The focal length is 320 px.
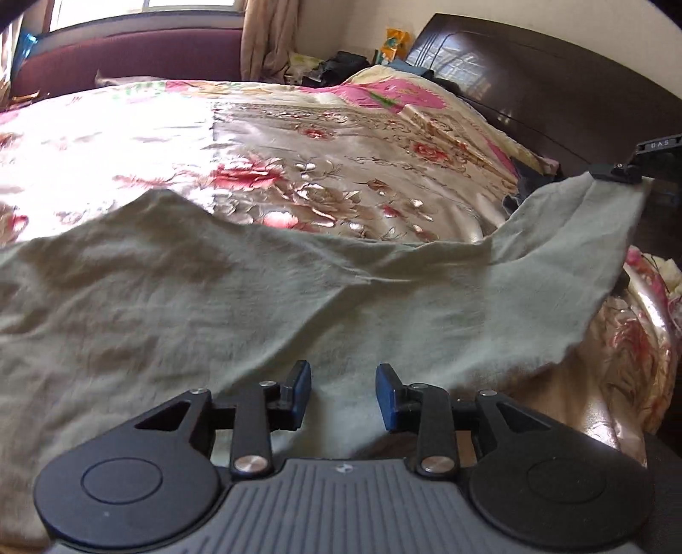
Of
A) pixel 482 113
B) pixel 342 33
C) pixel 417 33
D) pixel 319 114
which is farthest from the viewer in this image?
pixel 342 33

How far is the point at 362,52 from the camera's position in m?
1.647

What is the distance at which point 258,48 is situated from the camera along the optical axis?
1525mm

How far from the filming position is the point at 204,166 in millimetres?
344

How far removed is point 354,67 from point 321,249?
160.6 centimetres

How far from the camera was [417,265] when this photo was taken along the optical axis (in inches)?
8.06

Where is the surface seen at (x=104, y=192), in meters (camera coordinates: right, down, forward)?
(-0.255, -0.109, 0.254)

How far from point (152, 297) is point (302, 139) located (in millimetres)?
474

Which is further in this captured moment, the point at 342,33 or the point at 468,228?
the point at 342,33

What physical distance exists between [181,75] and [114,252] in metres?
1.989

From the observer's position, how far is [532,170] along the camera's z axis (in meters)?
0.743

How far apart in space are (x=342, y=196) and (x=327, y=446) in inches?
11.63

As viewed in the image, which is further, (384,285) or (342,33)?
(342,33)

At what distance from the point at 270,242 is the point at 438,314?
113 millimetres

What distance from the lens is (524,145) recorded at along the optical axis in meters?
0.889

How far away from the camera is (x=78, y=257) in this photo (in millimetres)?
145

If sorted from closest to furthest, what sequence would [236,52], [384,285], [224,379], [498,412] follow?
[498,412]
[224,379]
[384,285]
[236,52]

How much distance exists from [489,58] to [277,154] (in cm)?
112.5

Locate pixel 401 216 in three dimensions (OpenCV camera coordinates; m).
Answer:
(0.066, -0.090, 0.357)

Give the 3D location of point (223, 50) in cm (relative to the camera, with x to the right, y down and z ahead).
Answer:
(-75.4, -152.5, 144.2)

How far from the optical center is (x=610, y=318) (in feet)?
1.104

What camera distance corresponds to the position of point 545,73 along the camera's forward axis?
2.449 ft

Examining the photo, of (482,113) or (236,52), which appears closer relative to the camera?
(482,113)
